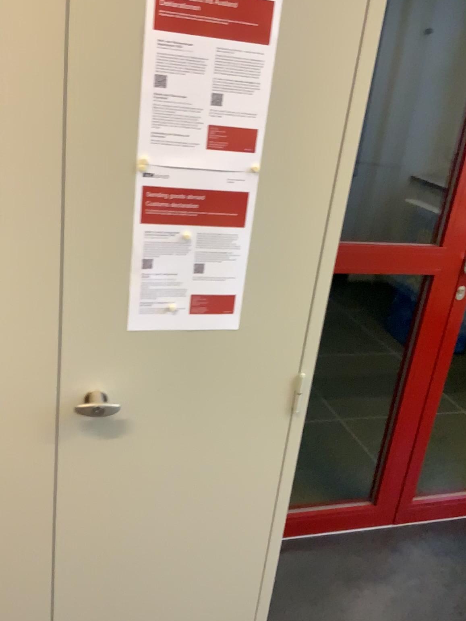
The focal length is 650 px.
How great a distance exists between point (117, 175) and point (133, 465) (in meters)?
0.57

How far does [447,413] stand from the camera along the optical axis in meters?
3.38

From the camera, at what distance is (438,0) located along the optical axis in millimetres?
4516

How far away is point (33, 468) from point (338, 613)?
1.25m

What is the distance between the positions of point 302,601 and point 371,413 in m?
1.31

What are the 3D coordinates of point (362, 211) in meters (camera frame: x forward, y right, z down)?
(4.64, 0.93, -0.71)

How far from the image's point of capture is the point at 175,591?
1.45 metres

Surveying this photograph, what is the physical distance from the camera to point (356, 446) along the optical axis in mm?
2926

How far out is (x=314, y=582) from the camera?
212 centimetres

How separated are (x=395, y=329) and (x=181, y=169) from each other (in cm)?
347

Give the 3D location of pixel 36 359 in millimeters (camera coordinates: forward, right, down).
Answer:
(1133, -343, 86)

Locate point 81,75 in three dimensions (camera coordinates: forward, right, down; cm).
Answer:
(97, -23, -35)

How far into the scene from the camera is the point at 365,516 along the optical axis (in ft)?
7.75

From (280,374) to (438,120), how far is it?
3905 mm

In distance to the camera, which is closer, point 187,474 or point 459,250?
point 187,474

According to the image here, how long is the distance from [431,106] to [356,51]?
3936 millimetres

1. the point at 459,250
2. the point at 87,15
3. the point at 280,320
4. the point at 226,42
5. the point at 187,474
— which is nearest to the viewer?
the point at 87,15

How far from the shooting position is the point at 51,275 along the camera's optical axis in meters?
1.08

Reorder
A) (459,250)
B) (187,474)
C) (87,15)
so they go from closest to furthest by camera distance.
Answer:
(87,15) → (187,474) → (459,250)

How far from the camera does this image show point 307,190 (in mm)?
1153

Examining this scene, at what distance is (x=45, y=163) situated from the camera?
1.01 metres

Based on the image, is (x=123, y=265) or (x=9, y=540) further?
(x=9, y=540)

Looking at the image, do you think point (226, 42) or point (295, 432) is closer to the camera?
point (226, 42)
